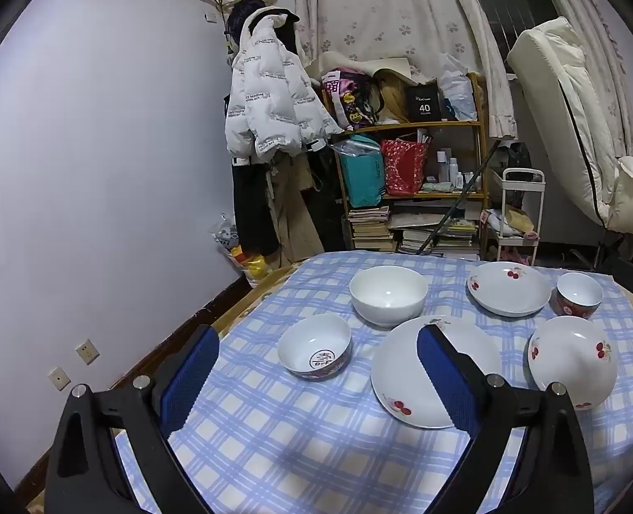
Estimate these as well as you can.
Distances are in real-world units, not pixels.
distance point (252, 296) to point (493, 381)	67 cm
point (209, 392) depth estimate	35 cm
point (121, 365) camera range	82 cm
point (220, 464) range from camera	23 cm
